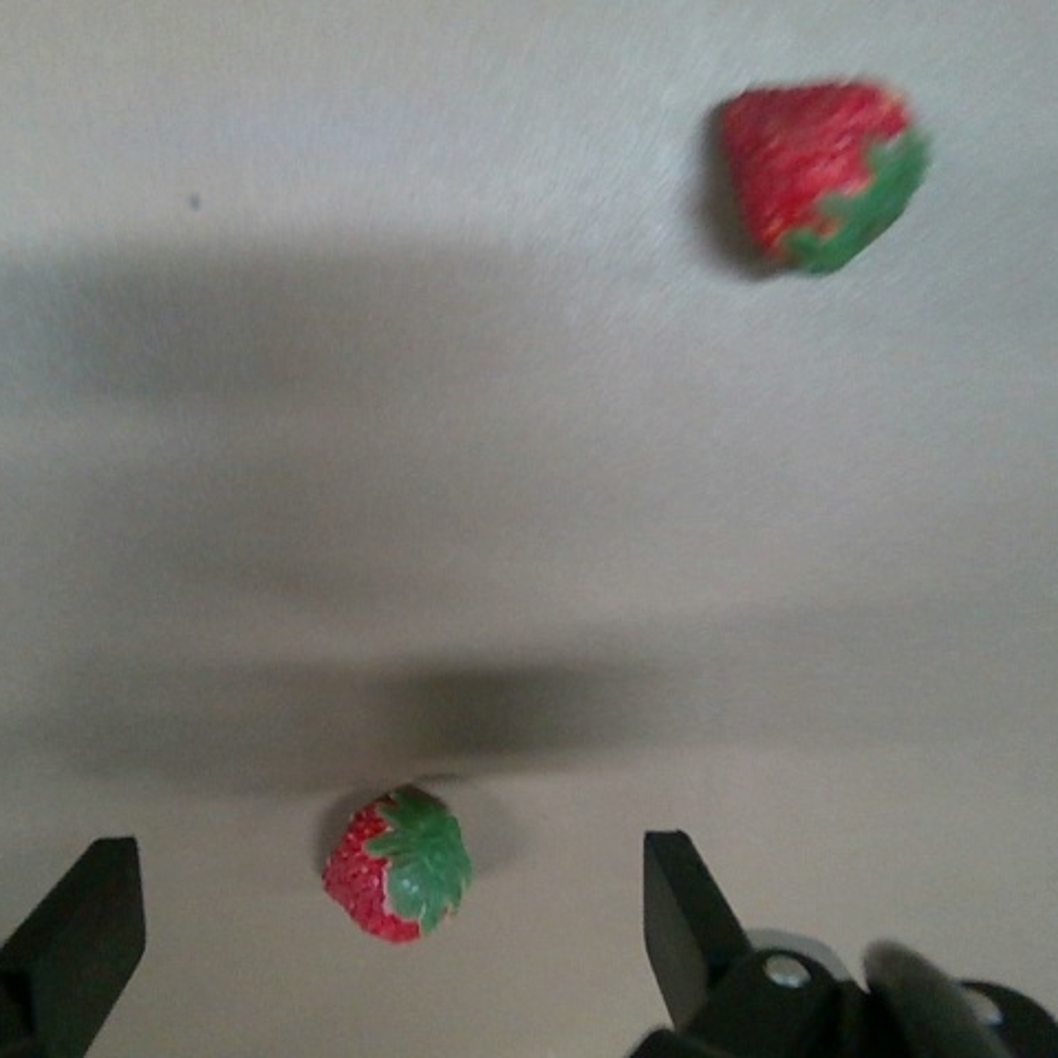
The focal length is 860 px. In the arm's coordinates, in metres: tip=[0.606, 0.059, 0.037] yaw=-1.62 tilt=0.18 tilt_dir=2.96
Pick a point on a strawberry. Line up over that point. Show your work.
Strawberry: pixel (825, 159)
Going straight down, the gripper lands at: (407, 732)
Gap right in the picture ≈ 0.075 m
Gap up in the picture ≈ 0.123 m
Picture right, in the arm's axes = (cos(yaw), sin(yaw)) = (cos(-1.62), sin(-1.62)) = (-0.049, -0.999)
Picture up, in the arm's axes = (-sin(yaw), cos(yaw)) = (0.999, -0.049)
Move = gap right · picture right + gap up · picture up = 0.075 · (-0.049, -0.999) + 0.123 · (0.999, -0.049) = (0.119, -0.081) m
Goal = tip + move = (0.606, 0.059) + (0.119, -0.081) = (0.725, -0.022) m
Distance to move = √(0.119² + (-0.081)²) = 0.144 m
Lined up before moving (within 0.02 m)? 0.144 ≥ 0.02, so no
